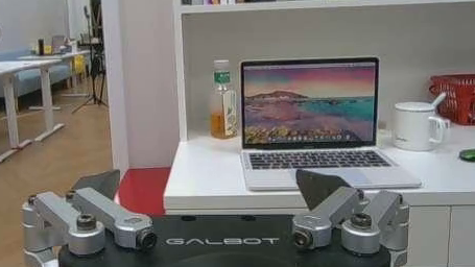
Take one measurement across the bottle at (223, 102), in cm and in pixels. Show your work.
Physical span ≈ 20.0 cm
Endpoints: (223, 59), (223, 138)
Span in pixels = 138 − 59 = 79 px
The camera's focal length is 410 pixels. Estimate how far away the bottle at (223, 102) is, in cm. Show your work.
Distance = focal length × physical span ÷ span in pixels = 410 × 20.0 ÷ 79 = 103.8 cm
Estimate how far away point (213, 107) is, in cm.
106.5
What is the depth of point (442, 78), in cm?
117.7
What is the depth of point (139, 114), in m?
1.307
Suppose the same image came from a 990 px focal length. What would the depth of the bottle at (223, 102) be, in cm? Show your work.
Distance = focal length × physical span ÷ span in pixels = 990 × 20.0 ÷ 79 = 250.6 cm
